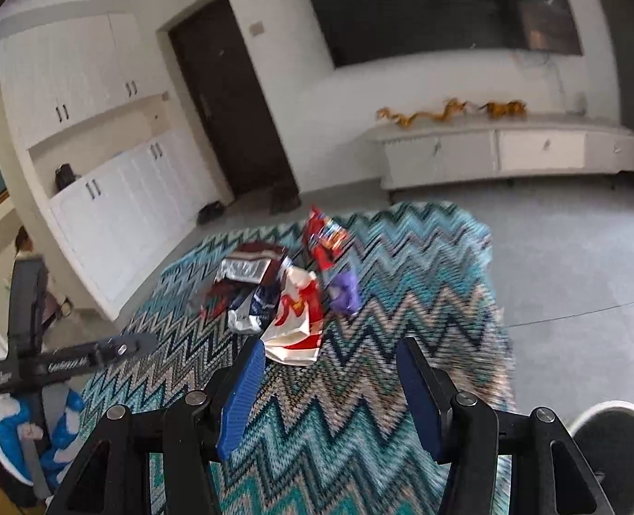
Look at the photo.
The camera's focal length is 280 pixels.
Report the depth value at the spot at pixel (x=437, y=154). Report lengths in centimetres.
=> 126.2 cm
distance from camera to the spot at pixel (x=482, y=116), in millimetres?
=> 1211 mm
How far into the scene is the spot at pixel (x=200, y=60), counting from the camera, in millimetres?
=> 2019 mm
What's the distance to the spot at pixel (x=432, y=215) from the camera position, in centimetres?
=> 42.7 cm
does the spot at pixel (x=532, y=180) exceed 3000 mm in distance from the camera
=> Nope
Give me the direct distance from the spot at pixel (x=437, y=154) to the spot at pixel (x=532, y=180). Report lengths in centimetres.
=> 68.3 cm
